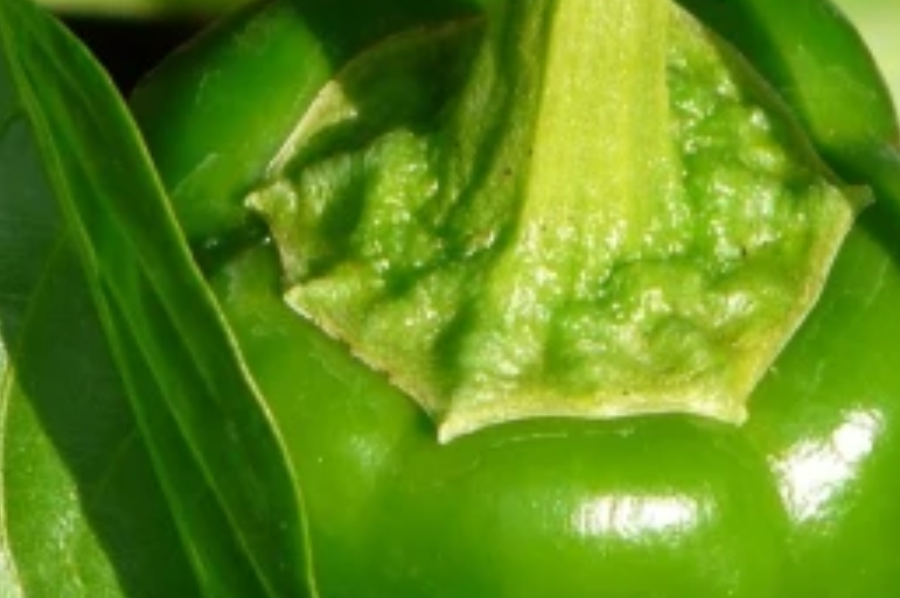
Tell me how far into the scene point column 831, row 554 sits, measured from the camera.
Somewhere near 37.6 centimeters.
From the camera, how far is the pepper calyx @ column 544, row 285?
Close to 37.4 centimeters.
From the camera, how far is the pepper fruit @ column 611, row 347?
Approximately 37.1 centimeters.
